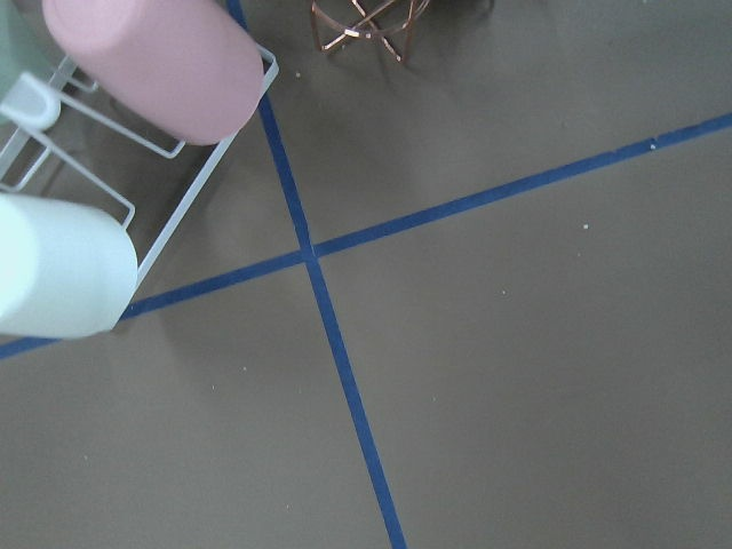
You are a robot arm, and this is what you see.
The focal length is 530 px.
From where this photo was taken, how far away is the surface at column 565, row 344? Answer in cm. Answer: 39.5 centimetres.
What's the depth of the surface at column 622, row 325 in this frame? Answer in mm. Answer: About 396 millimetres from the camera.
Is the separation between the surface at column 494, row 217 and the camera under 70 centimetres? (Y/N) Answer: Y
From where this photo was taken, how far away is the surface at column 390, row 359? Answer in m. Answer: About 0.394 metres from the camera.
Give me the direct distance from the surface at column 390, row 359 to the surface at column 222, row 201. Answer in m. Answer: Roughly 0.174 metres.
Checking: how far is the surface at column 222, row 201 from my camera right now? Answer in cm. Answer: Estimated at 40.4 centimetres.
